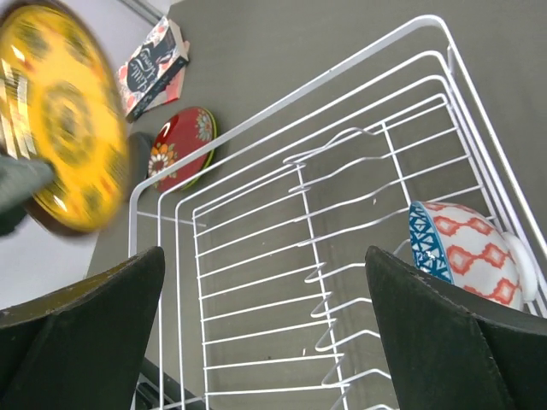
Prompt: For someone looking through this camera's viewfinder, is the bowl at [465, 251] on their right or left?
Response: right

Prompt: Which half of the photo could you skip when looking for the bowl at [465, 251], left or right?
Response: left

